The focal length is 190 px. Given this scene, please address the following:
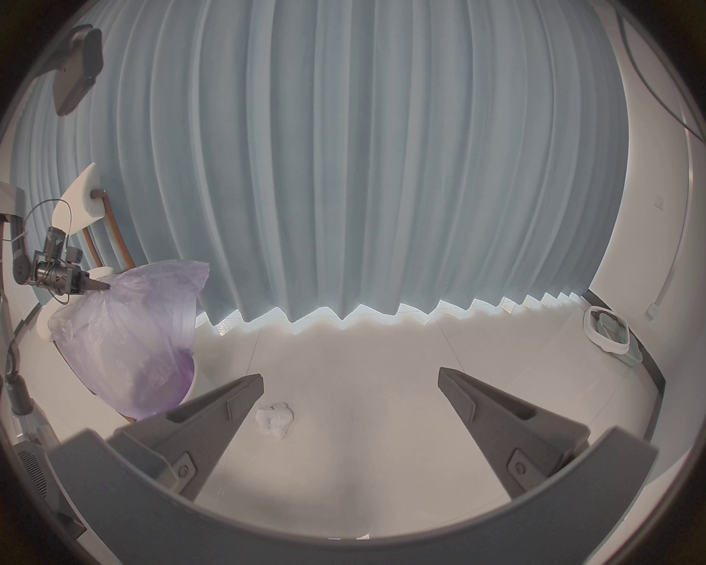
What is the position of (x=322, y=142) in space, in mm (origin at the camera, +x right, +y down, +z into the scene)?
(-89, -409, 475)

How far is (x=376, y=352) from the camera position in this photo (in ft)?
2.190

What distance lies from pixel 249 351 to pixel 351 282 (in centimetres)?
48.2

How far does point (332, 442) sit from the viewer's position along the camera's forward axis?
41.7cm

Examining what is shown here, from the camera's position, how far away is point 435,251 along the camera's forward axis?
0.648 metres

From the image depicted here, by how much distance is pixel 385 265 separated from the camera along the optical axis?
0.692 metres

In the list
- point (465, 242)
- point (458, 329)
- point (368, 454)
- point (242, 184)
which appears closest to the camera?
point (368, 454)

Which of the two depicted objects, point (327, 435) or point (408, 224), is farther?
point (408, 224)

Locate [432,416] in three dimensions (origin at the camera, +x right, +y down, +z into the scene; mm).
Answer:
(230, 384, 459)

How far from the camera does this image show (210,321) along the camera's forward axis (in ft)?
2.305

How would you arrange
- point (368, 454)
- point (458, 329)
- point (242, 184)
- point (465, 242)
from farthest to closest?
1. point (458, 329)
2. point (465, 242)
3. point (242, 184)
4. point (368, 454)

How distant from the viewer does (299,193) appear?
0.538 meters

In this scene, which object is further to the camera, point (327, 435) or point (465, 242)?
point (465, 242)

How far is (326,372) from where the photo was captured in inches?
23.66

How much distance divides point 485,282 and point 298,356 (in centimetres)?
82.7

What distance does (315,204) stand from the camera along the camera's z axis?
1.891 feet

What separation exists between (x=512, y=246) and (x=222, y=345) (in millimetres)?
1247

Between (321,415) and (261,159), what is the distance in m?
0.737

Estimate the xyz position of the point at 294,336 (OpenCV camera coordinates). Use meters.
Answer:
(-0.234, 0.211, 0.733)

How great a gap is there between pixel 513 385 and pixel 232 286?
3.496ft

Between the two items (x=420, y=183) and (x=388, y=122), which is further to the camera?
(x=420, y=183)

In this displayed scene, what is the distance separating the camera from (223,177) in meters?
0.457

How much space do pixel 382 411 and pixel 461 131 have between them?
0.847m
